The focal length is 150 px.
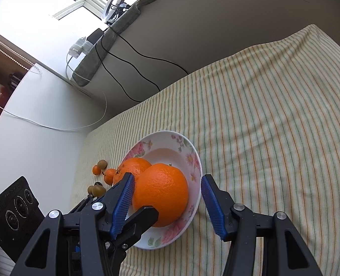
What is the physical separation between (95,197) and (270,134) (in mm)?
367

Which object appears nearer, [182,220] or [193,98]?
[182,220]

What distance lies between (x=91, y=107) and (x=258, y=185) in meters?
0.70

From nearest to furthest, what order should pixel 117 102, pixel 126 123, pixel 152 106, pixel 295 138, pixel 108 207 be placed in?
pixel 108 207 < pixel 295 138 < pixel 152 106 < pixel 126 123 < pixel 117 102

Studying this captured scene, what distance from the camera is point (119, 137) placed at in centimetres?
38.4

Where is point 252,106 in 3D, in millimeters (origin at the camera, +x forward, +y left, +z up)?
(191, -116, 44)

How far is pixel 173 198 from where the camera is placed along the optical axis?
0.14 m

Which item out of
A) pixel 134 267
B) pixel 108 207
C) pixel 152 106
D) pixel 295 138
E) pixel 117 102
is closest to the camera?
pixel 108 207

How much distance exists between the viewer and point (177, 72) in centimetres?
48.3

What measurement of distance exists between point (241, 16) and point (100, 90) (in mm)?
575

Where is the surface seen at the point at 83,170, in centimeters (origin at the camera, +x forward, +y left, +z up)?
(46.3, 29.7, -11.4)

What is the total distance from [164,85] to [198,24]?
0.25 metres

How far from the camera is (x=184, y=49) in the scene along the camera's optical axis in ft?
1.31

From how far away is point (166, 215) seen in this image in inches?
5.65

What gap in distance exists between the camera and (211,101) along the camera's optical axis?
0.798 ft

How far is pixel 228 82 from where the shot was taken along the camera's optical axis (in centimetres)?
23.3

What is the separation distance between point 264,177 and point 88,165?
48.4cm

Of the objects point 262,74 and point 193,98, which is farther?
point 193,98

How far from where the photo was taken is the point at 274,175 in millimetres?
136

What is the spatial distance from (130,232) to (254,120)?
0.19 meters

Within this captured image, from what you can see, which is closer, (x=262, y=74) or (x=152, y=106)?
(x=262, y=74)

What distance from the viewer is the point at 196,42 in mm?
373

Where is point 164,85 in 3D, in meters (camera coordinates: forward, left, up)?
(0.525, 0.018, 0.188)
